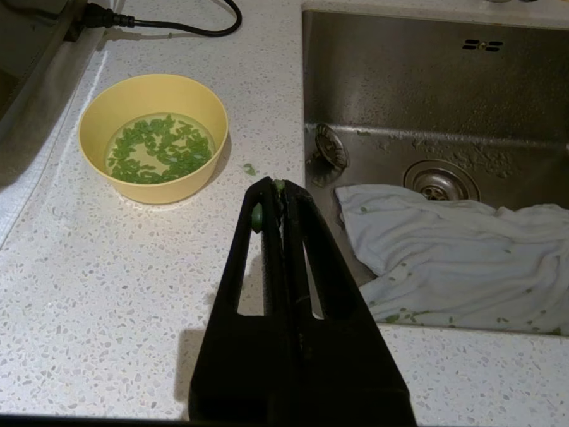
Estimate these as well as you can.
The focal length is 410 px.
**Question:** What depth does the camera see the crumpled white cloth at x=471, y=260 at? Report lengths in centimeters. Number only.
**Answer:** 50

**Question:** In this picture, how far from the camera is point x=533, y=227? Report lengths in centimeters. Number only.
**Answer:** 52

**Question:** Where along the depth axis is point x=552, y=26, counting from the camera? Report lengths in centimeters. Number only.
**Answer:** 48

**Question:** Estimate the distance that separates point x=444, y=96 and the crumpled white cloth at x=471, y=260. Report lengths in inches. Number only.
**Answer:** 9

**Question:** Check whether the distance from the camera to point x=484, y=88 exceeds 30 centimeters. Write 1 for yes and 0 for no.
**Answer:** 1

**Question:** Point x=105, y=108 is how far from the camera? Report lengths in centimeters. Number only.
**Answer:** 33

